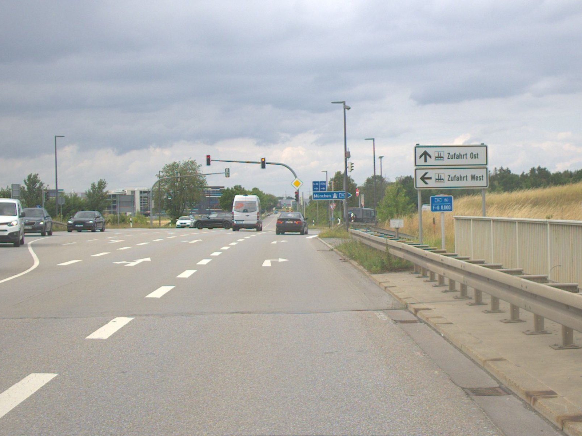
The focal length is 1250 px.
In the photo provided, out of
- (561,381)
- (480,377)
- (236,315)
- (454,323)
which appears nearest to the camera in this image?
(561,381)

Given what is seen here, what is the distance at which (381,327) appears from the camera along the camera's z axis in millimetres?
15558

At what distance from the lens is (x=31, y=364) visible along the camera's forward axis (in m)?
11.9

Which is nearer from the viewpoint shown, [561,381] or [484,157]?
[561,381]

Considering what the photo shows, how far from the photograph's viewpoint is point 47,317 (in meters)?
17.1

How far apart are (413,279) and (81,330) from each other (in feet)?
35.2

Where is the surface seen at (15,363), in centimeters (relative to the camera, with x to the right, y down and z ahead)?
(-266, 139, 1204)

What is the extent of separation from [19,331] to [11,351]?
2168mm

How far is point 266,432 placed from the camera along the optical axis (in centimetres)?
837

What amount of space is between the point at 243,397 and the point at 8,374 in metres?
2.50

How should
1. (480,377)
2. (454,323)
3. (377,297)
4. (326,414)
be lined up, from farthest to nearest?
(377,297)
(454,323)
(480,377)
(326,414)

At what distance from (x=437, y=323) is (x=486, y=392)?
526cm

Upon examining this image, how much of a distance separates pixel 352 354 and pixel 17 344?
3.77 metres

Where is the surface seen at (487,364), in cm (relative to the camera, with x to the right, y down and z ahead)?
(182, 134, 1148)

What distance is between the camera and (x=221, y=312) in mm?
18139

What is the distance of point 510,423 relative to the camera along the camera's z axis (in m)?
8.60

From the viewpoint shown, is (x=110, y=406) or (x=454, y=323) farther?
(x=454, y=323)

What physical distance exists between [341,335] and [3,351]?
409cm

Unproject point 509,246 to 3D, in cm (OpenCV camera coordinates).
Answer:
(362, 46, 2065)

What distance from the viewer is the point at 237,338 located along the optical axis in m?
14.5

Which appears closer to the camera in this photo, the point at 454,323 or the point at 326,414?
the point at 326,414

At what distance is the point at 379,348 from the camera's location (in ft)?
43.9

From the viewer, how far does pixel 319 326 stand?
52.8 ft
